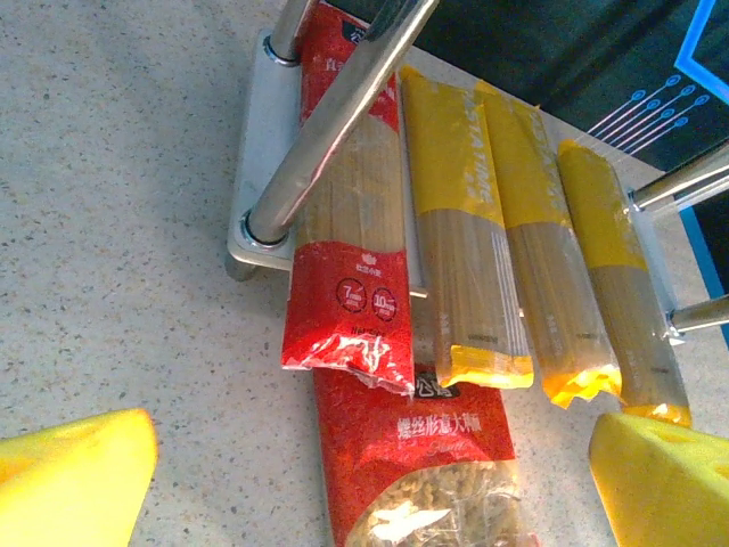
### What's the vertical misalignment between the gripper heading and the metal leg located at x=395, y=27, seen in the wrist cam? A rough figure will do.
up by 79 mm

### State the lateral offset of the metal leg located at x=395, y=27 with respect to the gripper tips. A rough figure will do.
right by 7 mm

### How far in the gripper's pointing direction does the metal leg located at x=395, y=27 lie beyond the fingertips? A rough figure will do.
96 mm

